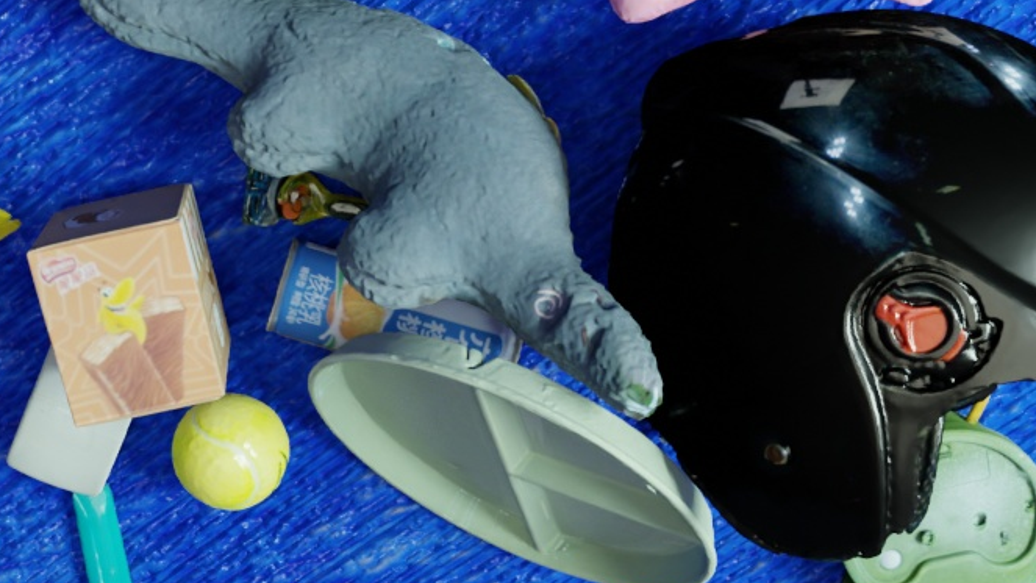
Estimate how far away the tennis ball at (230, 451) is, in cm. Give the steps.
Opposite edges: (171, 451), (289, 451)
Physical size ~ 6.6 cm
Size in the image = 289 - 171 = 118 px
Focal length ~ 1430 px
Distance = focal length * physical size / size in the image = 1430 * 6.6 / 118 = 80.0 cm
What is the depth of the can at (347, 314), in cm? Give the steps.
Opposite edges: (278, 285), (518, 356)
Physical size ~ 13.7 cm
Size in the image = sqrt((518 - 278)**2 + (356 - 285)**2) = 250 px
Distance = focal length * physical size / size in the image = 1430 * 13.7 / 250 = 78.4 cm
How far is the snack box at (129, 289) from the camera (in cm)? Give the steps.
Opposite edges: (104, 199), (158, 412)
Physical size ~ 11.3 cm
Size in the image = sqrt((158 - 104)**2 + (412 - 199)**2) = 220 px
Distance = focal length * physical size / size in the image = 1430 * 11.3 / 220 = 73.5 cm
